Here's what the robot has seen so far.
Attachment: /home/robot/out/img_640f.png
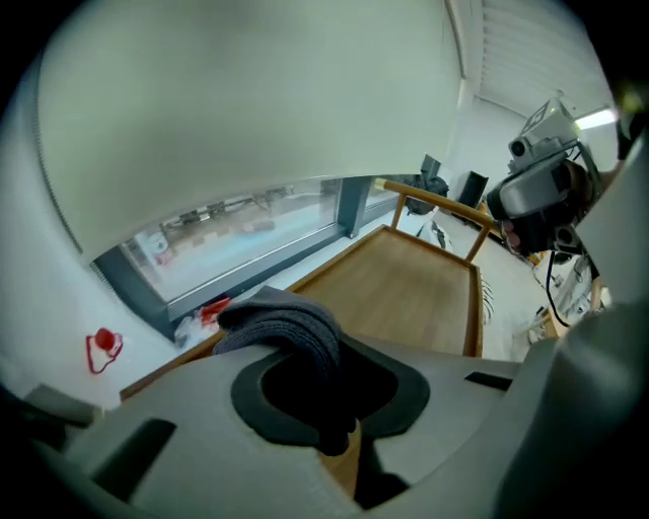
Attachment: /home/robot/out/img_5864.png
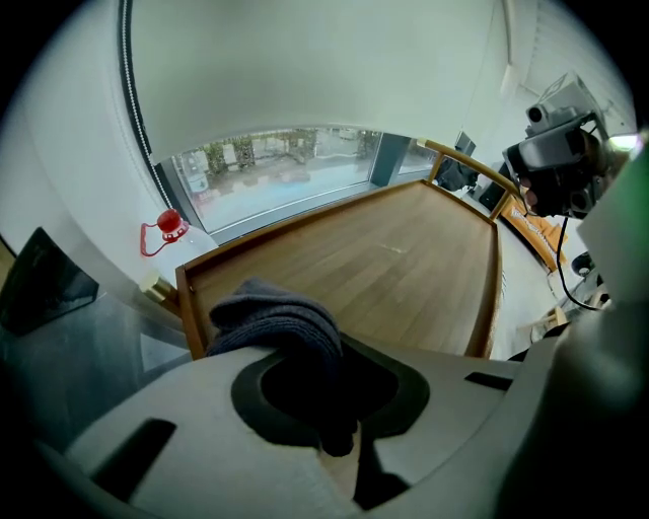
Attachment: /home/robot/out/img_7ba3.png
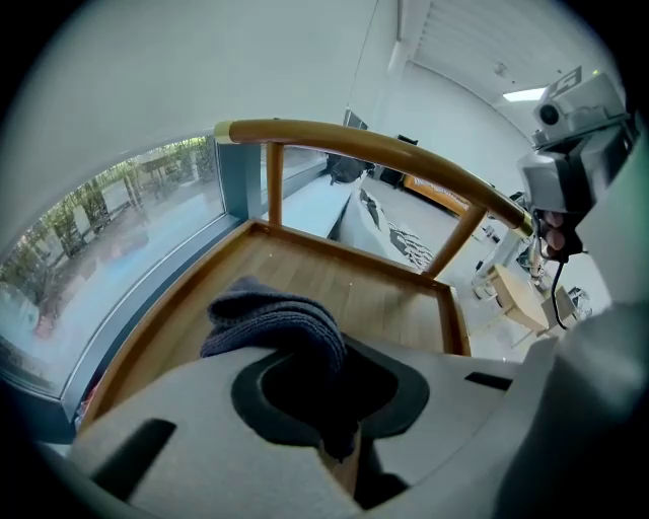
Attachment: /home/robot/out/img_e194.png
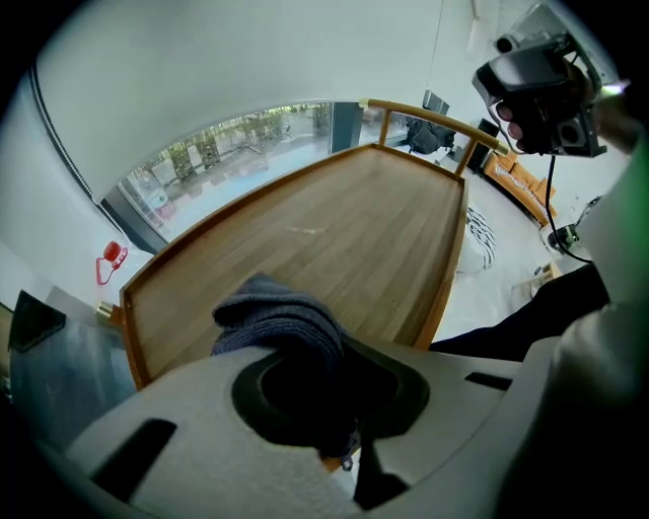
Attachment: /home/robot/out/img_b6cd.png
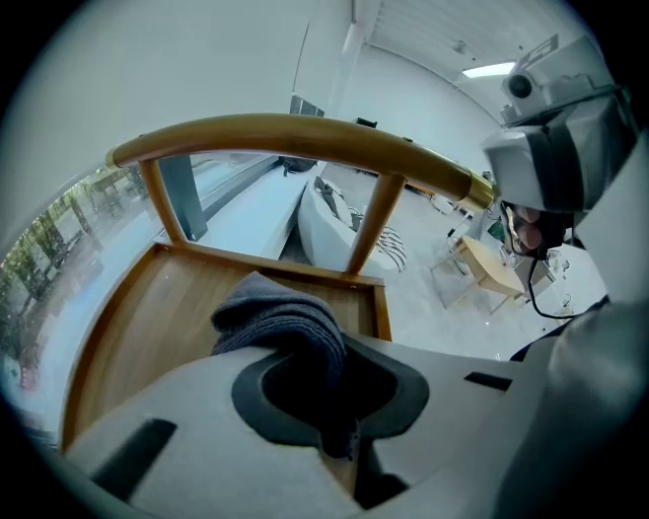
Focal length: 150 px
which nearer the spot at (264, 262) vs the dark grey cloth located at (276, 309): The dark grey cloth located at (276, 309).
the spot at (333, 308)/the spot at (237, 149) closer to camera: The spot at (237, 149).
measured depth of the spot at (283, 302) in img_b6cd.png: 0.095 m.
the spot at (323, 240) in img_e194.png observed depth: 0.188 m.
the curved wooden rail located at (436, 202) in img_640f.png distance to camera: 0.322 m.
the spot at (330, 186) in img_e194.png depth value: 0.260 m.
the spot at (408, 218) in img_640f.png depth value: 1.204 m.
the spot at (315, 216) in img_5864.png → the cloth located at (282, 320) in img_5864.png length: 0.184 m.
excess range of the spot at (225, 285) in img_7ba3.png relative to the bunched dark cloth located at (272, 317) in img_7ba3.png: 0.057 m.
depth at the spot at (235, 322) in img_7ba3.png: 0.084 m.
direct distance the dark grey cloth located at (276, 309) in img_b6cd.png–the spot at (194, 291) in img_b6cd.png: 0.111 m.
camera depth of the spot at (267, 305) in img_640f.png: 0.093 m.
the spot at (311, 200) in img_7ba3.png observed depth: 0.877 m.
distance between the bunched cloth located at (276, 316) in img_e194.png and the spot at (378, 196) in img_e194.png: 0.246 m.
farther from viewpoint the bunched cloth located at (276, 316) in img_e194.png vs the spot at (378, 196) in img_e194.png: The spot at (378, 196) in img_e194.png.
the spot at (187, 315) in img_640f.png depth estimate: 0.376 m.
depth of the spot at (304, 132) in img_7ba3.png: 0.122 m.
